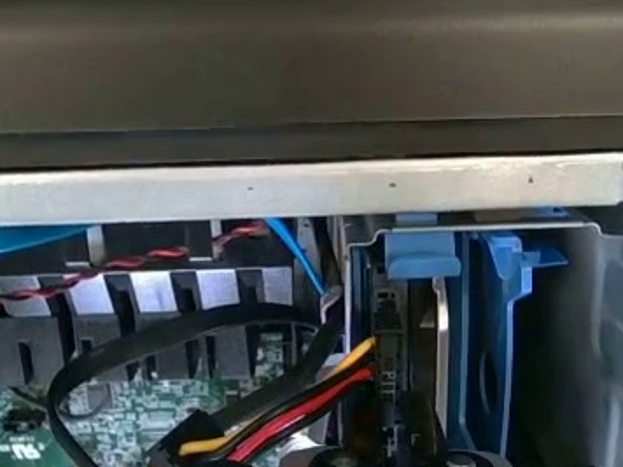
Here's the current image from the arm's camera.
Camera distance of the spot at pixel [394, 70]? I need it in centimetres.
about 13.1cm
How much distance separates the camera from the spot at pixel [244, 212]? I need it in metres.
about 0.140m
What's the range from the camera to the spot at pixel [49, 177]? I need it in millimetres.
about 138mm
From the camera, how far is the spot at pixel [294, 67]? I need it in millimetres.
about 131mm
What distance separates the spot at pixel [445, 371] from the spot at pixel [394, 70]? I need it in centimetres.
about 8.1cm
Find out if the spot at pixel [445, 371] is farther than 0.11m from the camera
yes
